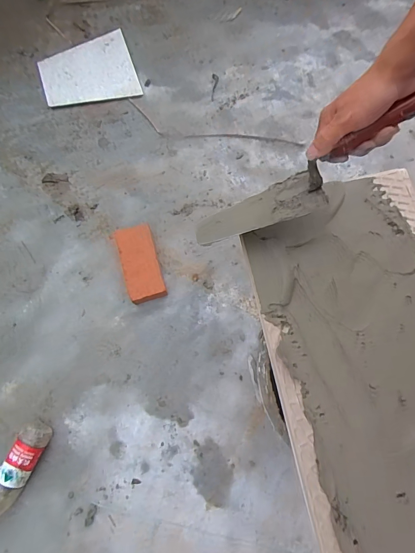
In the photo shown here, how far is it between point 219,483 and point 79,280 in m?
0.58

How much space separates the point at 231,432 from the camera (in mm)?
788

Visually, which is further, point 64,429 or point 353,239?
point 64,429

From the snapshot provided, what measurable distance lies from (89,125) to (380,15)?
0.94 meters

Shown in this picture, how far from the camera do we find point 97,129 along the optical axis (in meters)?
0.99

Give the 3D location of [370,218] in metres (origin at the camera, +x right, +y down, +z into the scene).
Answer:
(0.252, -0.089, 0.542)

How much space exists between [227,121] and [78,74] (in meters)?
0.46

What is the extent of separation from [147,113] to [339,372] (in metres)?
0.88

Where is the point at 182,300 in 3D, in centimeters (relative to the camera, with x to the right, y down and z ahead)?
(-6.2, 5.9, 87.7)

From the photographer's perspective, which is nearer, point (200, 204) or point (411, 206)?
point (411, 206)

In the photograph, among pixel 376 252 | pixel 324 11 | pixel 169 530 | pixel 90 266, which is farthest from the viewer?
pixel 324 11

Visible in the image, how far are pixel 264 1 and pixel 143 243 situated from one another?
0.86 metres

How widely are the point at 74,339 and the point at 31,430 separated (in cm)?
20.8

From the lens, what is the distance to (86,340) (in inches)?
33.22

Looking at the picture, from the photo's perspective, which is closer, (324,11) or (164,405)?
(164,405)

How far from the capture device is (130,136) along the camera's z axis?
3.248 feet

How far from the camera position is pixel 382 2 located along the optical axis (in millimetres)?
1076

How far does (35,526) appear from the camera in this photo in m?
0.76

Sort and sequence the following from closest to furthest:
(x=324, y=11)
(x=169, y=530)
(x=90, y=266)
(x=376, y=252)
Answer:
(x=376, y=252) → (x=169, y=530) → (x=90, y=266) → (x=324, y=11)

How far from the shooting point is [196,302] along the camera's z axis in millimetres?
874

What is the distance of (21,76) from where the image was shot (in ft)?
3.36

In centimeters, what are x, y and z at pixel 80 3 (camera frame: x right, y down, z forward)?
(-38.4, -83.0, 106.3)

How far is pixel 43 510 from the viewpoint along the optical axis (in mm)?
762
